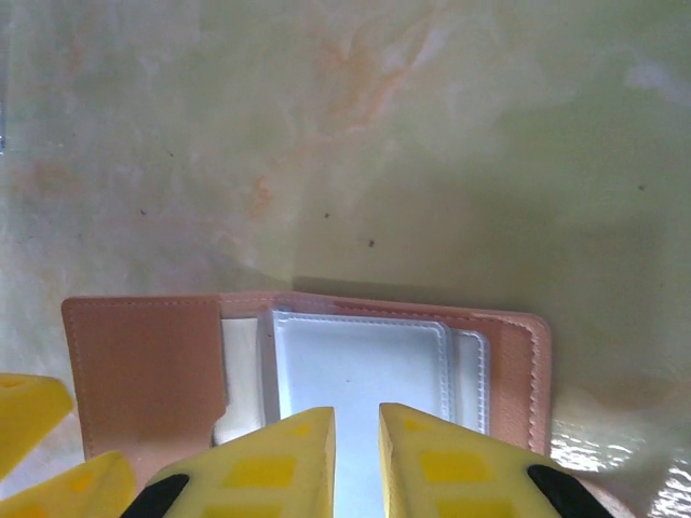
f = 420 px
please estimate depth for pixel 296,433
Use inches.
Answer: ~3.0 in
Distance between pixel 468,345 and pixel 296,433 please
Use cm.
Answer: ~5.3 cm
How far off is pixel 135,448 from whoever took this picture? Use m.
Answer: ~0.153 m
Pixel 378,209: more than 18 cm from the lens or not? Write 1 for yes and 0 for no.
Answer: 0
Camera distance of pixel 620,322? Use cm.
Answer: ~9.3 cm
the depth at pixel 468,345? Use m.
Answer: ~0.110 m
